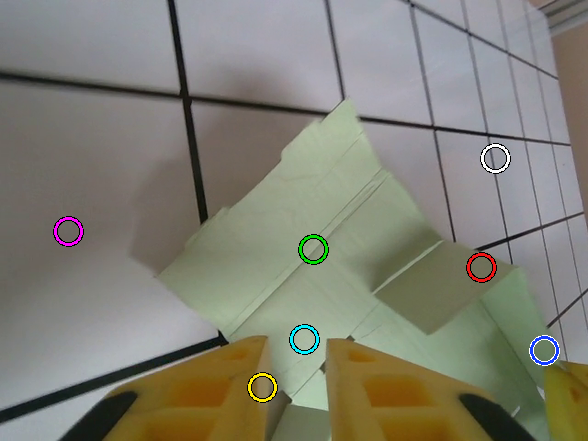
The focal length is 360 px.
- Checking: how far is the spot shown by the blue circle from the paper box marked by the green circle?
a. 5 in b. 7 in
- a
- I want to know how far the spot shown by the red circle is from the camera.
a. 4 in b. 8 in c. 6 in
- c
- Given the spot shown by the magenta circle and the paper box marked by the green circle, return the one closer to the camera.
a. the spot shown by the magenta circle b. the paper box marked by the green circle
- a
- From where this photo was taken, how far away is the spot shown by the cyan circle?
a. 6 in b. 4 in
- a
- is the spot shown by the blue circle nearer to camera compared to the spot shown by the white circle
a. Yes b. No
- a
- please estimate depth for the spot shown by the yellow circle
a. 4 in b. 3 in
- b
